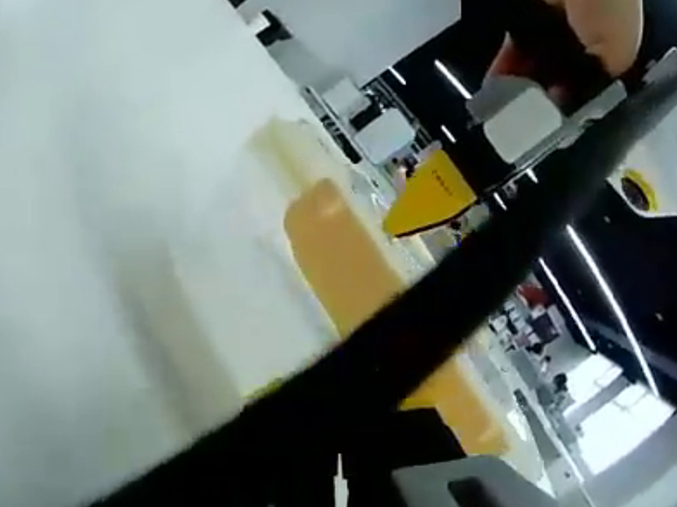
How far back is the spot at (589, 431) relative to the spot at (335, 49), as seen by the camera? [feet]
3.9ft
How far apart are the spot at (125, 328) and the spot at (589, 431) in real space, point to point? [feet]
20.2ft
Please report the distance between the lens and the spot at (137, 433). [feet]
0.2ft
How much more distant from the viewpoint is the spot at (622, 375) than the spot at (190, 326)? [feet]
13.0ft
